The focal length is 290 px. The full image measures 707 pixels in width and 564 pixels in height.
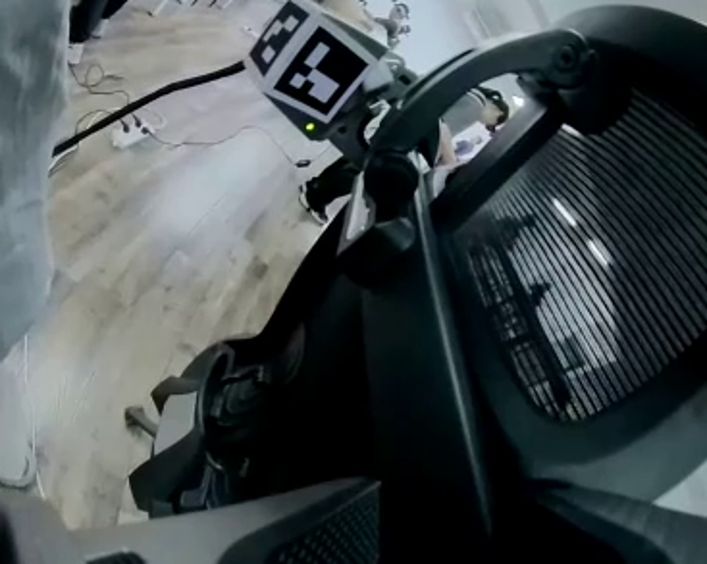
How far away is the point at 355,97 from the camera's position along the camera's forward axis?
0.797ft

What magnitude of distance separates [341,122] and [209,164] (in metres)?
1.592

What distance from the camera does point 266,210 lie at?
5.756 feet

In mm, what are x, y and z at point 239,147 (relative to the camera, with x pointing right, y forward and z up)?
(-735, 1848, 846)

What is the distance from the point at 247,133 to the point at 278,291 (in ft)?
3.955

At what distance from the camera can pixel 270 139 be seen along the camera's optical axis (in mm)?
2164

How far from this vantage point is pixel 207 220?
1386 mm

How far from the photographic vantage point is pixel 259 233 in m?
1.605

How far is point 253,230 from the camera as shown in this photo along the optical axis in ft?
5.209

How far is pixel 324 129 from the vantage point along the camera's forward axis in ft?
0.890

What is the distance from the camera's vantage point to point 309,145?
2.608 meters

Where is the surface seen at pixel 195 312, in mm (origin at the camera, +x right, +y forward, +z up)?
(-605, 1110, -99)

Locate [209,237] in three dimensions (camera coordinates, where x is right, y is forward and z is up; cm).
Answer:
(-65.3, 134.5, 20.8)

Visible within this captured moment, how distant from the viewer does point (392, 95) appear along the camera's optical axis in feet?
0.861

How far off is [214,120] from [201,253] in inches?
41.34

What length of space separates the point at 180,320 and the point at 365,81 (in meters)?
1.078
